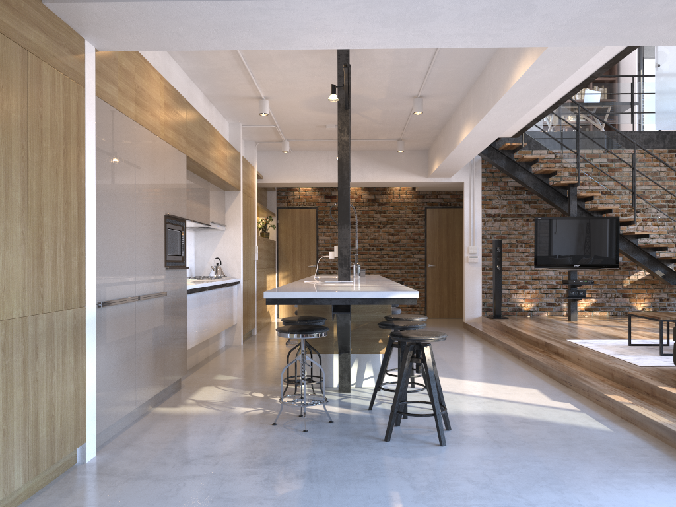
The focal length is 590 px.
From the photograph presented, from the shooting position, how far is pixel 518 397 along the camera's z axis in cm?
460

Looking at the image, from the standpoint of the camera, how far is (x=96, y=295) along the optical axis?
3243 millimetres

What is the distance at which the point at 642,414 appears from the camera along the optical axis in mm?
3684

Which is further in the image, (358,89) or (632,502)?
(358,89)

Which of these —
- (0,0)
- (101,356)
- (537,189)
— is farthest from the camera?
(537,189)

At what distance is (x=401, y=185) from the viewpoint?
32.1ft

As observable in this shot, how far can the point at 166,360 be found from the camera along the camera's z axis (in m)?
4.46

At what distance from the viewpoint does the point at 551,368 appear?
534 cm

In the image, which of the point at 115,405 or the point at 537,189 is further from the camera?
the point at 537,189

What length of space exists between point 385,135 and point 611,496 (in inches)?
250

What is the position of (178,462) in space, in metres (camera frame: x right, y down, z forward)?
(-0.85, 1.06, 3.11)

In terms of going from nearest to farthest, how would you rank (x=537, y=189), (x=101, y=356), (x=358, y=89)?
(x=101, y=356), (x=358, y=89), (x=537, y=189)

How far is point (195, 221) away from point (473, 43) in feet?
12.0

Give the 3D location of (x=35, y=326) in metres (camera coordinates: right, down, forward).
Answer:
(-1.35, 0.29, 2.61)

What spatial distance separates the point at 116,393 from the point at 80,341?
603mm

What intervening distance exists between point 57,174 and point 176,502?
163 centimetres

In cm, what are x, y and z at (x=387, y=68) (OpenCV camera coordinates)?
(46, -180, 544)

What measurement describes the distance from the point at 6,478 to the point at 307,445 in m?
1.56

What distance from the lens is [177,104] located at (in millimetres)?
4792

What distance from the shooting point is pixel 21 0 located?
2.51 m

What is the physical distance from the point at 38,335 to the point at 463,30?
99.8 inches

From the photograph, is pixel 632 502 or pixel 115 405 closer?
pixel 632 502

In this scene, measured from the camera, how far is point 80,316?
304cm
